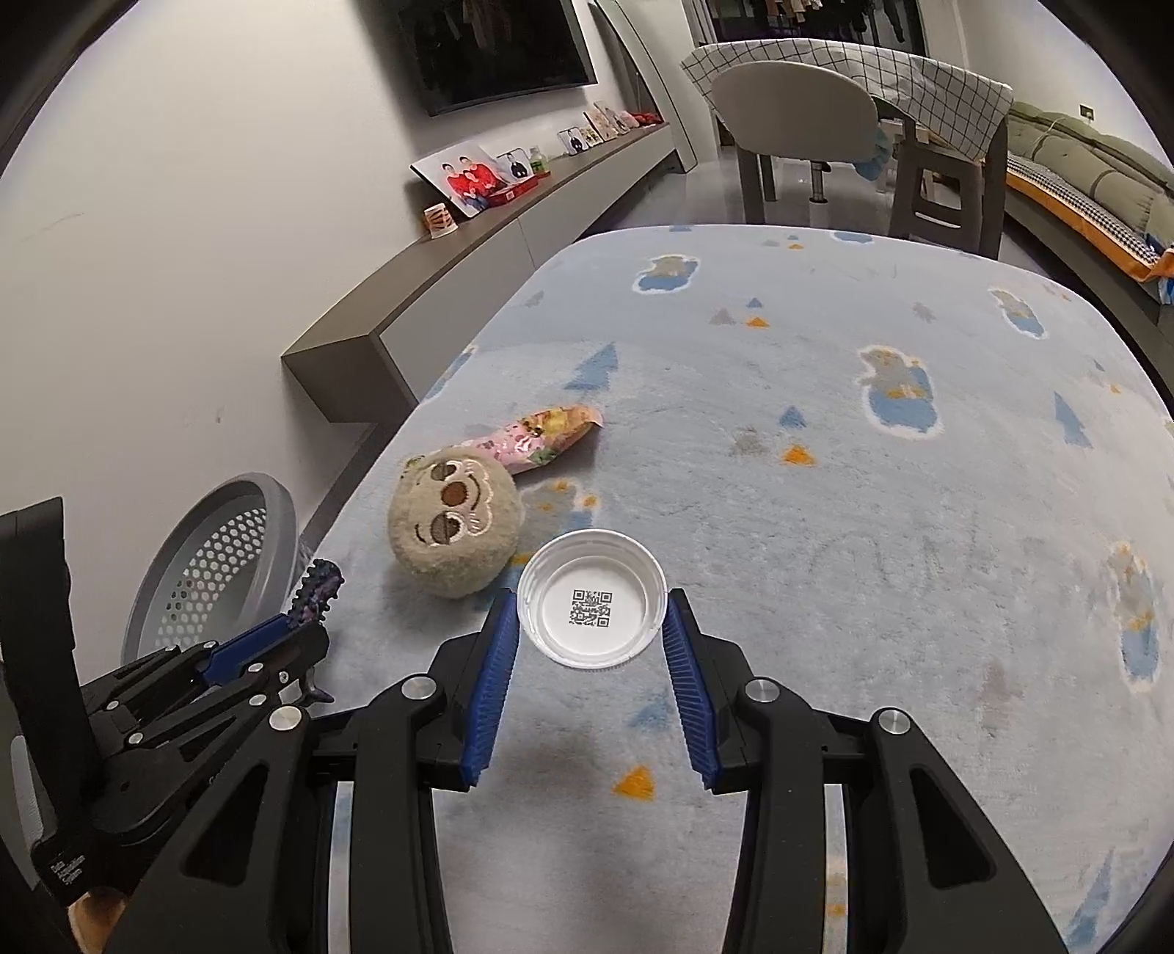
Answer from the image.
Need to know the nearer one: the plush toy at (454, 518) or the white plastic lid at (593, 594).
The white plastic lid
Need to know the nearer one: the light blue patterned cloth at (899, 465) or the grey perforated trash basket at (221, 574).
The light blue patterned cloth
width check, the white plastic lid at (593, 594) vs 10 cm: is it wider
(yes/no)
No
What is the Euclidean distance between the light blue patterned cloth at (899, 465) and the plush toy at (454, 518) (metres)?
Approx. 0.223 m
